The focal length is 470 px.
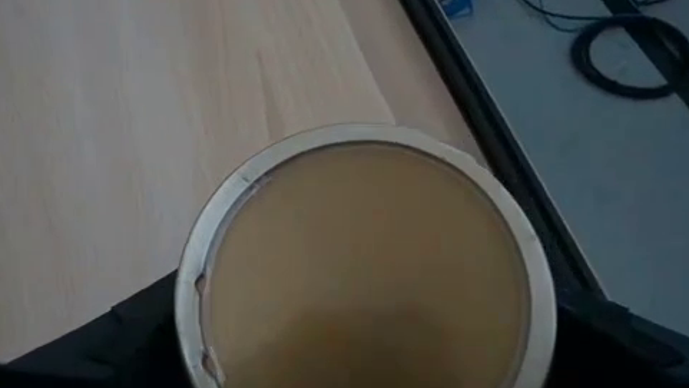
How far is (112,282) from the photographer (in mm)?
189

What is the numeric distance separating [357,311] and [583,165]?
4.322ft

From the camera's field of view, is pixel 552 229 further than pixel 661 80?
No

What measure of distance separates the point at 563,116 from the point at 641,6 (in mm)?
469

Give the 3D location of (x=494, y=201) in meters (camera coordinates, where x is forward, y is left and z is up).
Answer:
(0.079, -0.025, -0.001)

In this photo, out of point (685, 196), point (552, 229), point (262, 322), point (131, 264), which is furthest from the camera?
point (685, 196)

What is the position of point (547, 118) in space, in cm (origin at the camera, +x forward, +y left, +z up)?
(129.2, -54.2, 20.4)

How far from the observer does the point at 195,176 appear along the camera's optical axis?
0.207 metres

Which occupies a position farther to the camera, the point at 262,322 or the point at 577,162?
the point at 577,162

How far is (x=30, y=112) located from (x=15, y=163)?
2.8cm

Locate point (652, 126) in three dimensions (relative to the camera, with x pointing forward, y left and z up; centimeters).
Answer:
(129.1, -81.1, 17.8)

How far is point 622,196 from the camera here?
1217mm

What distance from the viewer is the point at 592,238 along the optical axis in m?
1.176

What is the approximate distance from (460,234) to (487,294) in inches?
0.42

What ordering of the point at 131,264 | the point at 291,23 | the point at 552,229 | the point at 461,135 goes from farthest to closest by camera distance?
the point at 461,135, the point at 552,229, the point at 291,23, the point at 131,264

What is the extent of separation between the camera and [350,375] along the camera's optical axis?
0.255 feet

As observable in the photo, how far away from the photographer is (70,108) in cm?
21.9

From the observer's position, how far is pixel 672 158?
126.1 centimetres

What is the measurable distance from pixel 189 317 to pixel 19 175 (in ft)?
0.608

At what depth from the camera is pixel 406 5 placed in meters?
0.428

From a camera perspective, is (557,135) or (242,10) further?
(557,135)

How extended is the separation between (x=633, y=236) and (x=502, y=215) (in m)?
1.295

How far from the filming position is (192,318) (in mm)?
74
